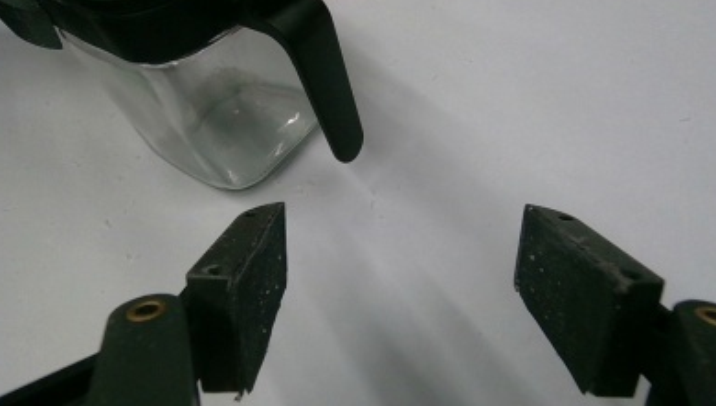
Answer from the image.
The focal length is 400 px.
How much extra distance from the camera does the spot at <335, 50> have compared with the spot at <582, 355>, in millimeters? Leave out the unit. 45
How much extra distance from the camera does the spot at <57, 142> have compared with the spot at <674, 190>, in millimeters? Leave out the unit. 61
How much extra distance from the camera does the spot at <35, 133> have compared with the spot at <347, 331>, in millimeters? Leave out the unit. 82
